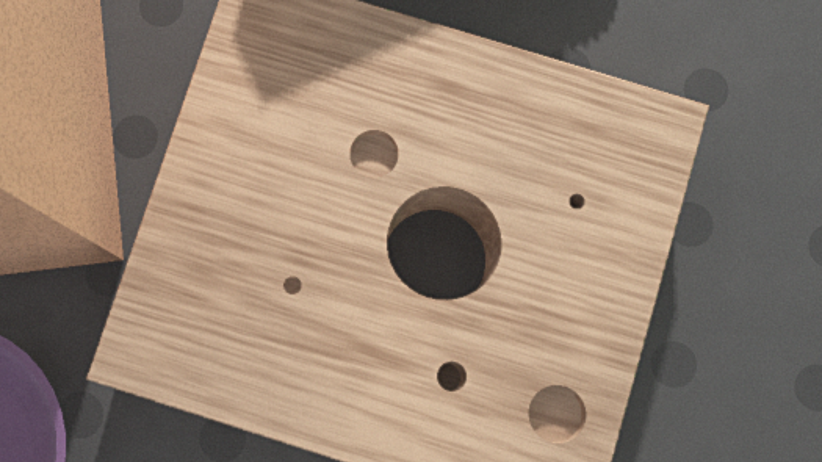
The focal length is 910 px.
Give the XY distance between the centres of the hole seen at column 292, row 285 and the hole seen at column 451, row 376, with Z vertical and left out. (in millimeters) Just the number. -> 60
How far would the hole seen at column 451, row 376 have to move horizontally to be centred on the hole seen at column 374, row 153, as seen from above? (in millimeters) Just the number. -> 78
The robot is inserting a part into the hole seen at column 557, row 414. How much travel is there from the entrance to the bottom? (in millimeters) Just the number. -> 7
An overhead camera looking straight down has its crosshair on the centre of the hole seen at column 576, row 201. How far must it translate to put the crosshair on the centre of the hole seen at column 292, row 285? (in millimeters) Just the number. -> 99
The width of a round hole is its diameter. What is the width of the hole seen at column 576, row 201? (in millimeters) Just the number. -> 5
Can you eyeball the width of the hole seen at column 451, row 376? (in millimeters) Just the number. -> 10
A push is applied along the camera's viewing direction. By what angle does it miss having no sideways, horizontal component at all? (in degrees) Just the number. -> 11
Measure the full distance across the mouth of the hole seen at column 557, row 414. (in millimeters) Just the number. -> 19
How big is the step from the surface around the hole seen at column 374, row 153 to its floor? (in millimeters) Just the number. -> 5
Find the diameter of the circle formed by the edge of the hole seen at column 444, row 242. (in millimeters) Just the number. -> 38
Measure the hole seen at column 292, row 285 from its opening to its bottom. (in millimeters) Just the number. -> 3
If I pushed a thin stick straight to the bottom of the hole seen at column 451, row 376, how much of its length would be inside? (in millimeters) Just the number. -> 19
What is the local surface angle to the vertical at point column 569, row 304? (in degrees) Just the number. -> 90
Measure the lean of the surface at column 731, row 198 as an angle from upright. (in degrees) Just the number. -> 90
